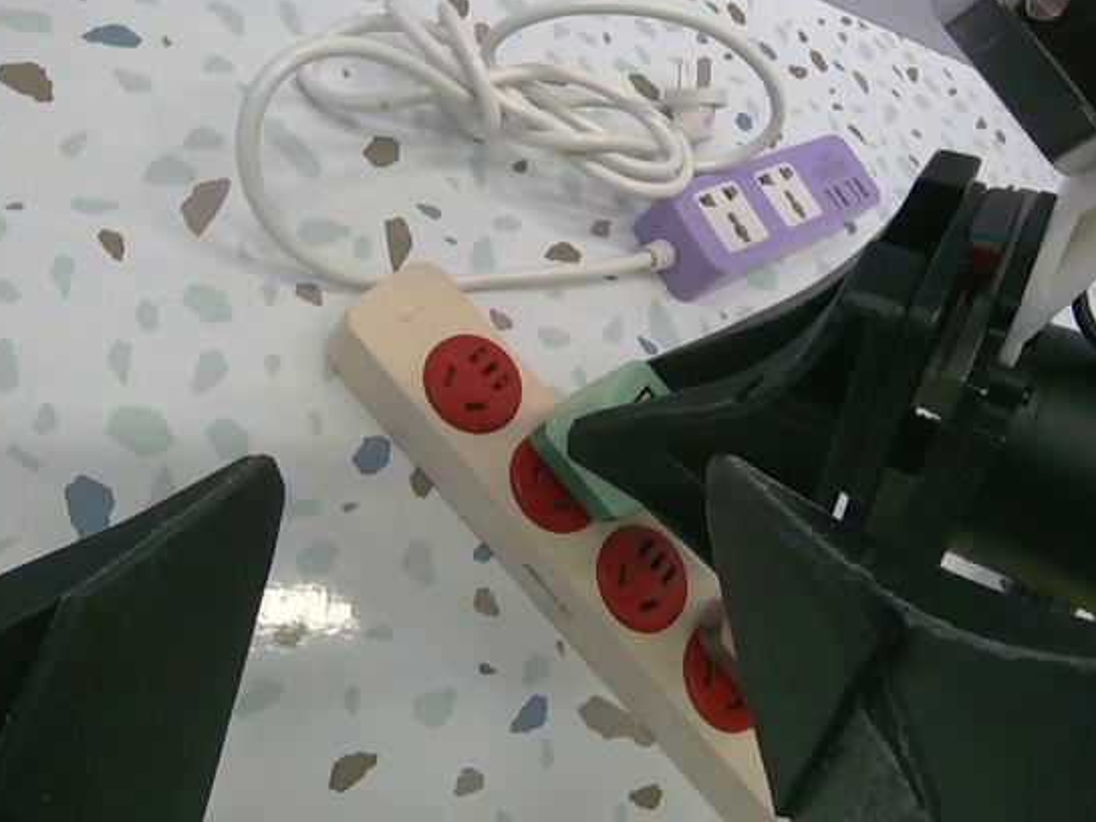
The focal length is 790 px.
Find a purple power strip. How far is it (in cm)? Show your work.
Pixel: (748, 216)
Edges: (736, 169), (778, 258)
Span in pixels = √((778 - 736)² + (258 - 169)²) = 98 px
Actual span ≈ 5.1 cm
Distance from the camera = focal length · actual span / span in pixels = 790 · 5.1 / 98 = 41.1 cm
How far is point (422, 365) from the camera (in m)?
0.27
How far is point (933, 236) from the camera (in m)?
0.17
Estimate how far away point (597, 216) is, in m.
0.38
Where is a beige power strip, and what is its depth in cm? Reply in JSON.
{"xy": [407, 317], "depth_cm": 27.3}
